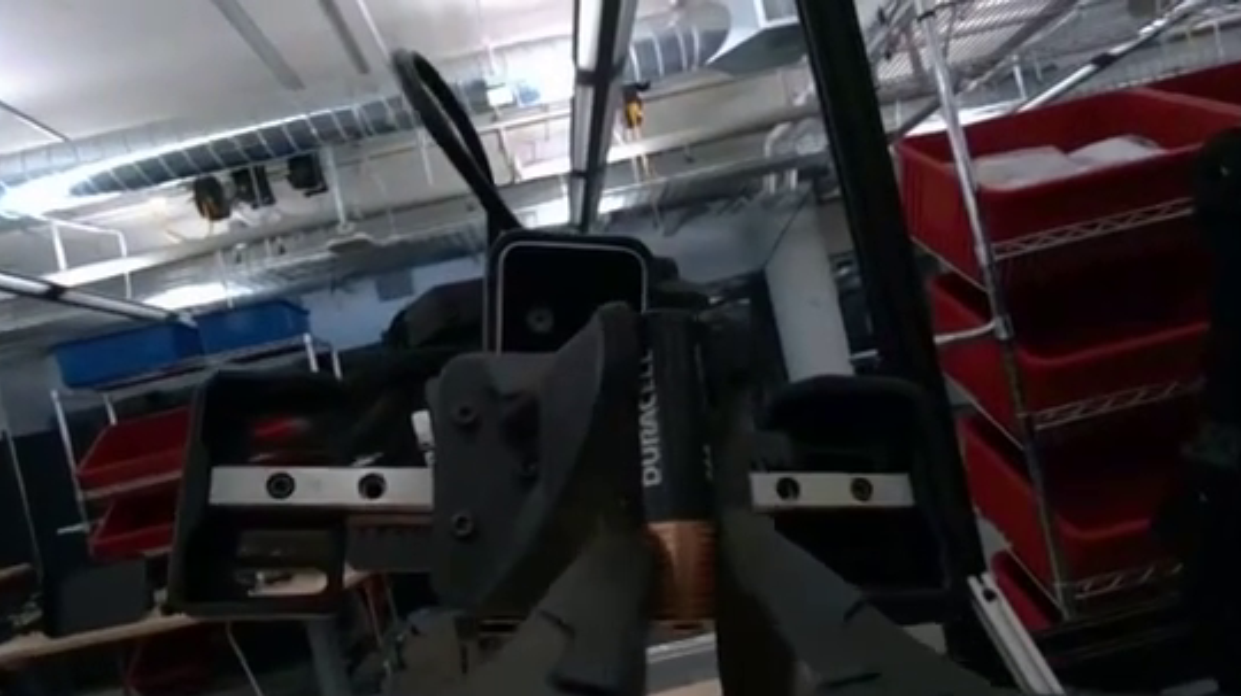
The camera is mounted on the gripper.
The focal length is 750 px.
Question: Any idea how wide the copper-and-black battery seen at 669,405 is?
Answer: 1.0 cm.

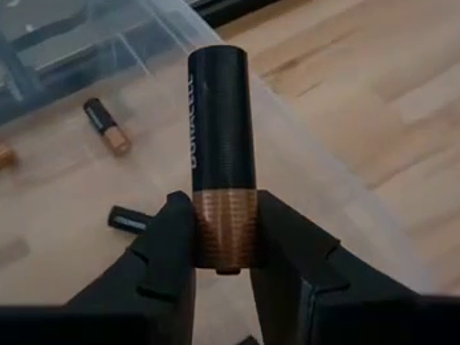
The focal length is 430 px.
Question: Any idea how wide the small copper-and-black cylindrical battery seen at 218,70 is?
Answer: 1.4 cm.

